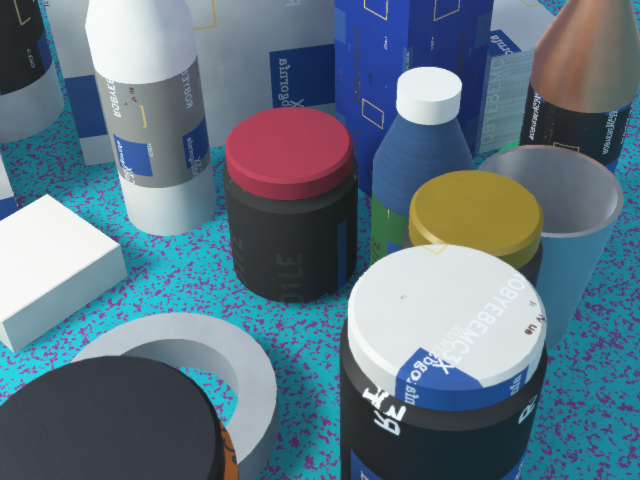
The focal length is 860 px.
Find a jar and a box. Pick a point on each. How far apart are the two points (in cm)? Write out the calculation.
Jar: pixel (440, 367), depth ≈ 28.2 cm
Box: pixel (50, 269), depth ≈ 49.6 cm
Gap across the image ≈ 19.7 cm
Depth gap = 49.6 - 28.2 = 21.4 cm
Straight-line distance = √(gap across the image² + depth gap²) = √(19.7² + 21.4²) = 29.1 cm
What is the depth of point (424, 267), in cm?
31.6
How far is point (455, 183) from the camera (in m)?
0.369
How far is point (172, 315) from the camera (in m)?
0.473
